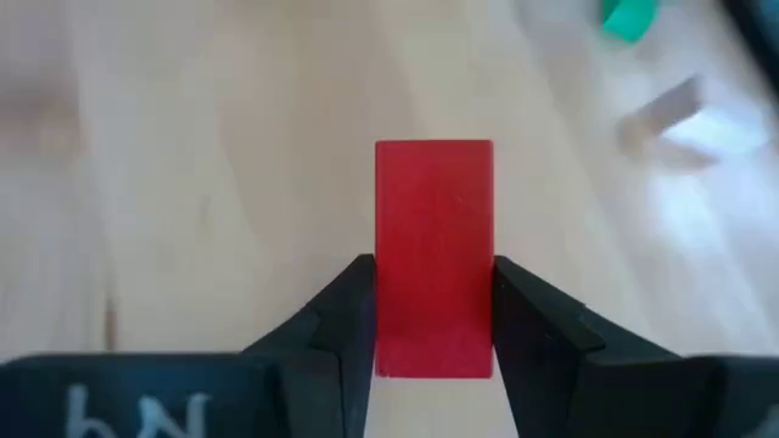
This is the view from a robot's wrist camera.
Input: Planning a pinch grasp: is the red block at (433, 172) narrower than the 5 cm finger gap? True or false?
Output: True
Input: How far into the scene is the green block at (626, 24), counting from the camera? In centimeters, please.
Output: 27.8
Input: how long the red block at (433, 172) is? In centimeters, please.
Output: 5.9
